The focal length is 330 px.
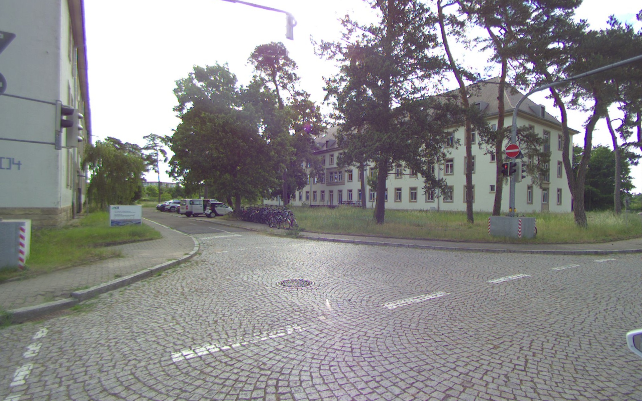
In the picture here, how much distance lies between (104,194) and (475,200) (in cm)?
4138

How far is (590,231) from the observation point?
16.4 metres

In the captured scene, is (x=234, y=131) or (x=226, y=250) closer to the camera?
(x=226, y=250)

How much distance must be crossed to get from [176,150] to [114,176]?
11.2m

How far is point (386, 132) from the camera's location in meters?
15.1

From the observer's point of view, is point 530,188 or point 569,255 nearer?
point 569,255

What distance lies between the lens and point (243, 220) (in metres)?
24.9

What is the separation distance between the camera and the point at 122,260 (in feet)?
26.3

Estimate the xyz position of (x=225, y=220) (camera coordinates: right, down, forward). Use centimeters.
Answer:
(-752, 127, 2532)

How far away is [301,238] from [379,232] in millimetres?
3804

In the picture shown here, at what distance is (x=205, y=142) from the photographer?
28.5 meters

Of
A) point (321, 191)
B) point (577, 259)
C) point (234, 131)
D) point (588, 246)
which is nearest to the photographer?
point (577, 259)

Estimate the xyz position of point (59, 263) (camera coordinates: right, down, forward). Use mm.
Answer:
(-5718, 1265, 7117)

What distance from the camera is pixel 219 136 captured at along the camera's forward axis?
25104 millimetres

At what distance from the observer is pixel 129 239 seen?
42.5ft

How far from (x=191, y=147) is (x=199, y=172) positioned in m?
2.18

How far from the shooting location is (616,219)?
744 inches

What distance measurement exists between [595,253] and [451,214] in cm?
1942

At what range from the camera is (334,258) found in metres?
9.03

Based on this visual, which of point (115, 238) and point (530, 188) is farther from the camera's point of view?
point (530, 188)

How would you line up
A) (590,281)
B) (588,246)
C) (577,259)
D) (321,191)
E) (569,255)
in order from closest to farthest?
(590,281) < (577,259) < (569,255) < (588,246) < (321,191)

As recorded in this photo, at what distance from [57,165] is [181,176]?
136ft

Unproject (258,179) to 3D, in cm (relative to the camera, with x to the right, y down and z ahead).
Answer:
(-598, -209, 3056)
